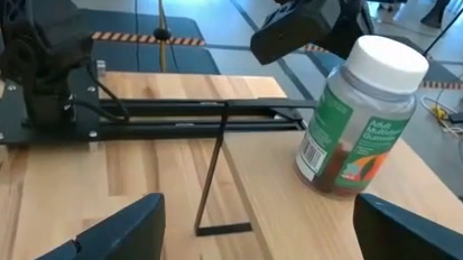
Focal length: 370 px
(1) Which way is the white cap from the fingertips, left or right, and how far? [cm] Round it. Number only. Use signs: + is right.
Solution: 9
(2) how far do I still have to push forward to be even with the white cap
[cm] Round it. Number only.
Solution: 13
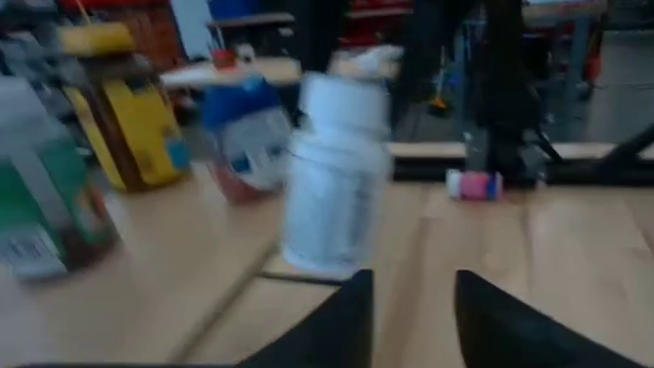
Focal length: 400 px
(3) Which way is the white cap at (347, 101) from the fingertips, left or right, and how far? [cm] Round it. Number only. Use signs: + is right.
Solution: -3
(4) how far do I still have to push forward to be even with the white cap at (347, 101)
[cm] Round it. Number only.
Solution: 9
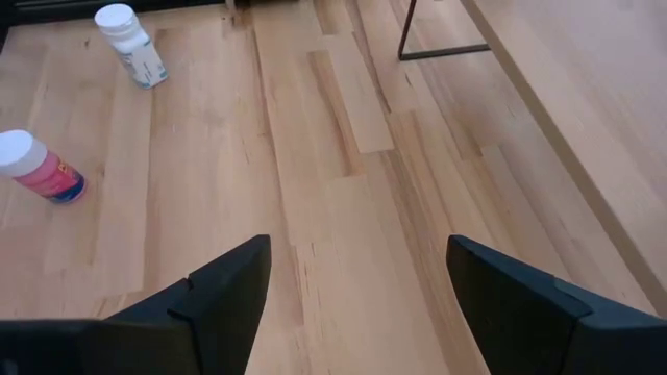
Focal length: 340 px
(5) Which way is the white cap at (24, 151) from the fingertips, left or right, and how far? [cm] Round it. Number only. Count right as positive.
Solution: -27
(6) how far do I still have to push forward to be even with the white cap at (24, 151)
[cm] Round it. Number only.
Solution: 18
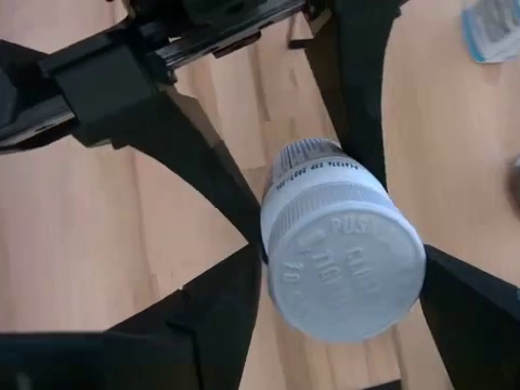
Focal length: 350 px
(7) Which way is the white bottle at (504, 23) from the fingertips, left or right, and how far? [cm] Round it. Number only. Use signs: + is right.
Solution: 12
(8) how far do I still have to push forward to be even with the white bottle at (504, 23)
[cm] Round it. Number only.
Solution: 17
